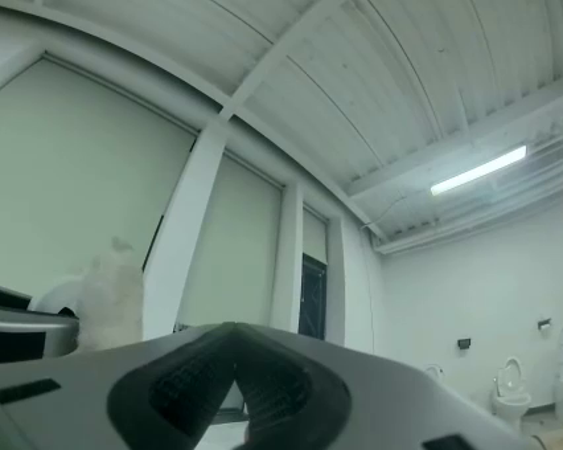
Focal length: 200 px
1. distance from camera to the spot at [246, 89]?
1335 mm
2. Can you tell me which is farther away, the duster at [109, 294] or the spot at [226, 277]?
the spot at [226, 277]
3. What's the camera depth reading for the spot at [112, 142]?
960 mm
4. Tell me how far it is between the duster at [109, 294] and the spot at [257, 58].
1771 mm
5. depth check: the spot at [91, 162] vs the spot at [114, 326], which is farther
the spot at [91, 162]
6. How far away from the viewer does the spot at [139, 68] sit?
1028 mm
